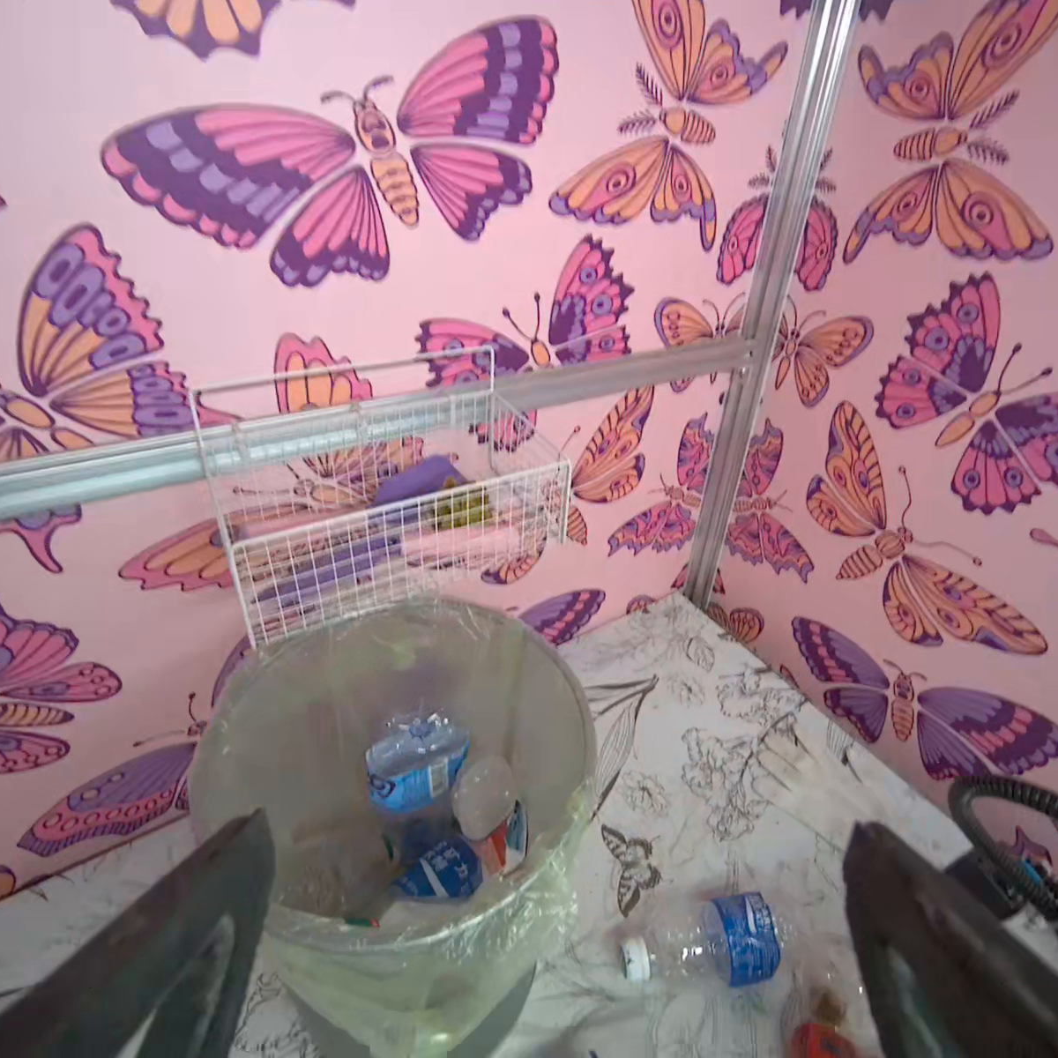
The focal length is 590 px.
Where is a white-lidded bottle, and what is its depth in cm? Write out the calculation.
Location: (720, 938)
Endpoints: (704, 901), (708, 979)
Span in pixels = √((708 − 704)² + (979 − 901)²) = 78 px
Actual span ≈ 7.4 cm
Depth = focal length × actual span ÷ span in pixels = 590 × 7.4 ÷ 78 = 56.0 cm
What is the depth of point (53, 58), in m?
0.36
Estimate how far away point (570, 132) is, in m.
0.56
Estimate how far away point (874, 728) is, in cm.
82.6
